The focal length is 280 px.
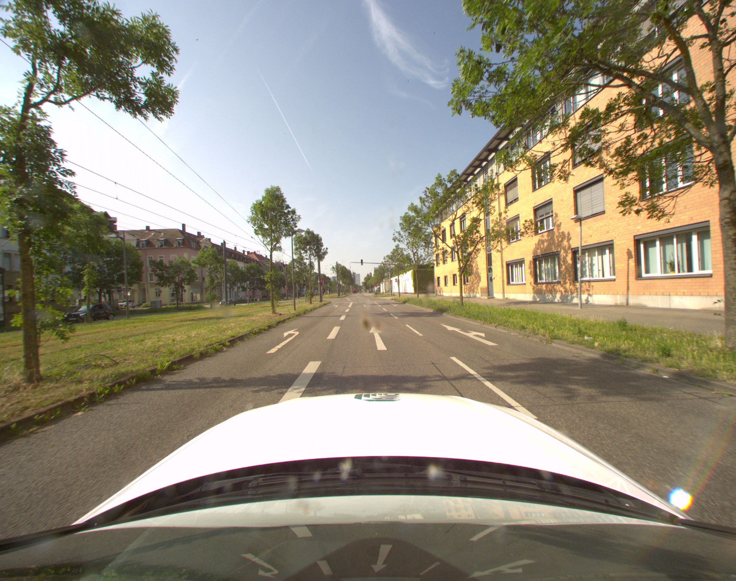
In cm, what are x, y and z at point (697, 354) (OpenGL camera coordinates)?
(534, -107, -453)

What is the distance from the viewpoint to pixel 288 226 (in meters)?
16.8

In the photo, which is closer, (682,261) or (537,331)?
(537,331)

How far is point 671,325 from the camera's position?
6839 millimetres

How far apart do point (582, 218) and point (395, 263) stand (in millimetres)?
26866

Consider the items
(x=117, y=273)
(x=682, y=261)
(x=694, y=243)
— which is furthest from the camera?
(x=117, y=273)

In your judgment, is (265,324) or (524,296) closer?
(265,324)

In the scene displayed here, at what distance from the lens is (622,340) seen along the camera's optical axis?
19.5 ft

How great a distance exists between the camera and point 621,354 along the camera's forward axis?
17.6 feet

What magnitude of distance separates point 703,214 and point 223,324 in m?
19.4

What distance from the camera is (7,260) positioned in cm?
2928

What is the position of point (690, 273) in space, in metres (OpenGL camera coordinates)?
(12.70, 0.62, -11.02)

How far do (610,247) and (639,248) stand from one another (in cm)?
167

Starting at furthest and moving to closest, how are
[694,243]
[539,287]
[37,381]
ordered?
[539,287]
[694,243]
[37,381]

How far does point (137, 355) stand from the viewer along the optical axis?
6.43m

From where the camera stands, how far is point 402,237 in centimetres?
3145

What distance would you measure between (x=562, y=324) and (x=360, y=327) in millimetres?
6925

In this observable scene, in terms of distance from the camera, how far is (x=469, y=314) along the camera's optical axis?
13127 millimetres

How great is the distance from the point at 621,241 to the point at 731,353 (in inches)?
452

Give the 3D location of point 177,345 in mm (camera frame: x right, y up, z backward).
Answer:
(-4982, -1433, -6995)

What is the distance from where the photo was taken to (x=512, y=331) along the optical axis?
29.8ft

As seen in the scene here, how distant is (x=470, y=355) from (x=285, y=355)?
13.9ft

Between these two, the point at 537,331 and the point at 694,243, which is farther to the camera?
the point at 694,243
